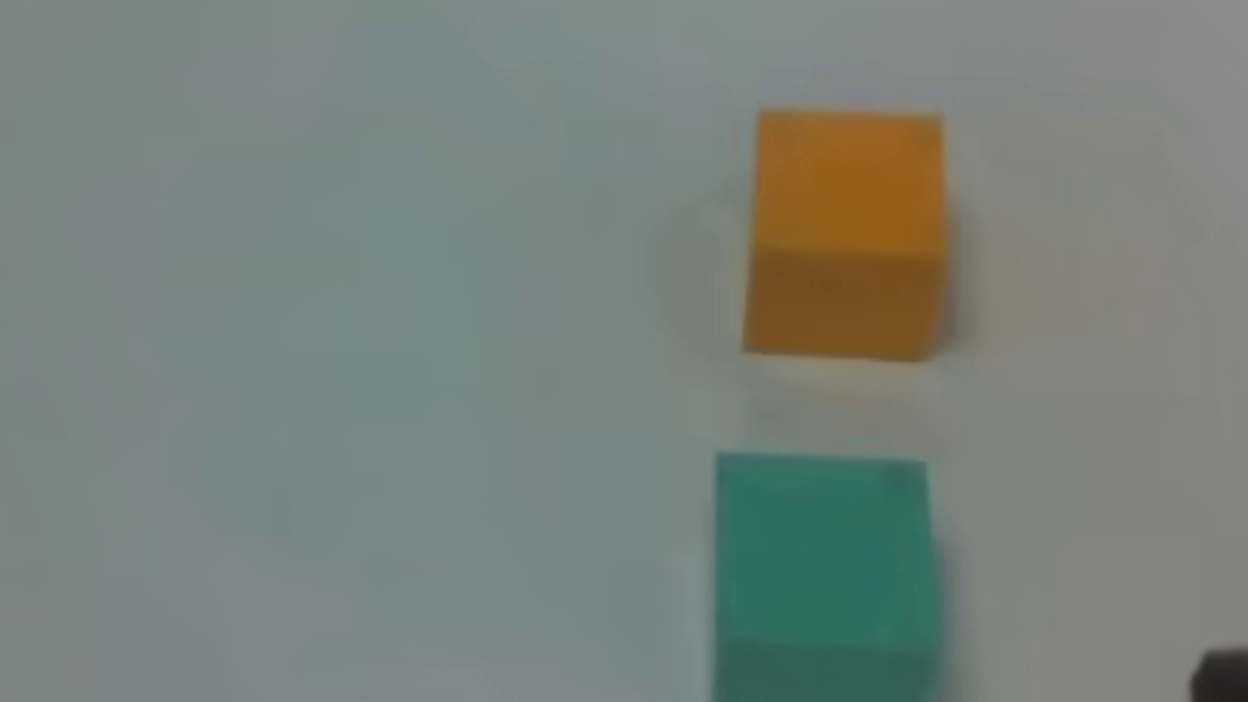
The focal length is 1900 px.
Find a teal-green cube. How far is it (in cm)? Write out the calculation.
Position in the image: (831, 591)
Opposite edges: (717, 592), (942, 596)
Span in the image = √((942 - 717)² + (596 - 592)²) = 225 px
Actual span ≈ 4.1 cm
Distance from the camera = focal length · actual span / span in the image = 1900 · 4.1 / 225 = 34.6 cm
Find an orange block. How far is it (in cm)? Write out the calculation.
Position in the image: (850, 238)
Opposite edges: (843, 357), (855, 118)
Span in the image = √((855 - 843)² + (357 - 118)²) = 239 px
Actual span ≈ 5.4 cm
Distance from the camera = focal length · actual span / span in the image = 1900 · 5.4 / 239 = 42.9 cm
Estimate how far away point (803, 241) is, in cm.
40.8
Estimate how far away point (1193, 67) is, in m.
0.481
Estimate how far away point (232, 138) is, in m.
0.493
